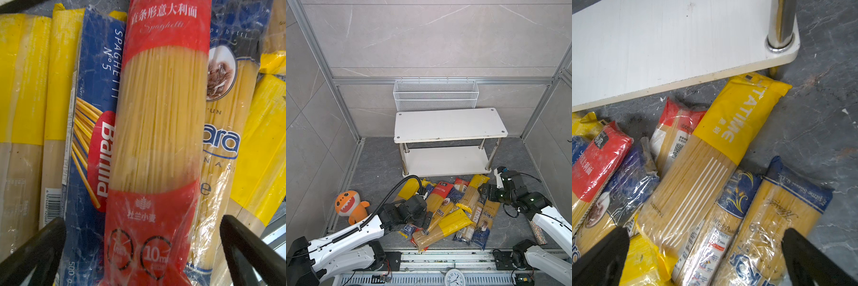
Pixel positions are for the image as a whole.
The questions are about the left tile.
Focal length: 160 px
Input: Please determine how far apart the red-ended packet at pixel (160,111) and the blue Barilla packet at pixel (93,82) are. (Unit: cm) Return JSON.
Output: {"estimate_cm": 6.9}
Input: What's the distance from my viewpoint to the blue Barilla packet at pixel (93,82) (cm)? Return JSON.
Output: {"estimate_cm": 14.3}
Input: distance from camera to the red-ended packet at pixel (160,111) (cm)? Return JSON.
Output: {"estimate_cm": 12.0}
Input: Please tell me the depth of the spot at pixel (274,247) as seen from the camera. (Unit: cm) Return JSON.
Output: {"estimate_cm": 21.4}
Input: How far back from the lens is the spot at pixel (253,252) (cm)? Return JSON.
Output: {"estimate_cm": 7.0}
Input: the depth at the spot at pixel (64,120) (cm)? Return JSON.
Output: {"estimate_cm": 16.6}
